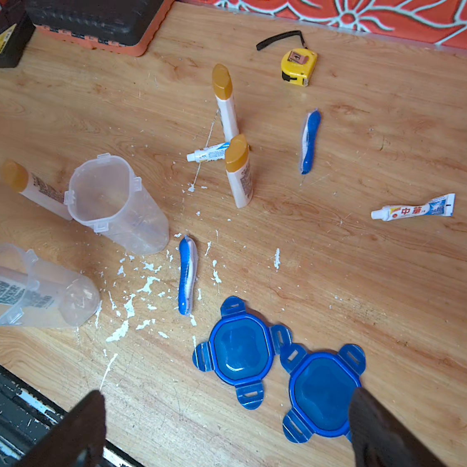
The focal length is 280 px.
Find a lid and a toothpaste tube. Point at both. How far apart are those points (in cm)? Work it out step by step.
Lid: pixel (324, 372), depth ~ 34.3 cm
Toothpaste tube: pixel (441, 205), depth ~ 37.6 cm
Difference across the image ~ 25.7 cm
Depth difference = 37.6 - 34.3 = 3.3 cm
Total distance = sqrt(difference across the image**2 + depth difference**2) = sqrt(25.7**2 + 3.3**2) = 25.9 cm
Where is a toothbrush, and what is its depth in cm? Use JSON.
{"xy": [188, 249], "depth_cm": 40.9}
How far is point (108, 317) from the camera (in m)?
0.412
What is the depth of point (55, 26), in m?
0.569
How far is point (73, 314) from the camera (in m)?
0.373
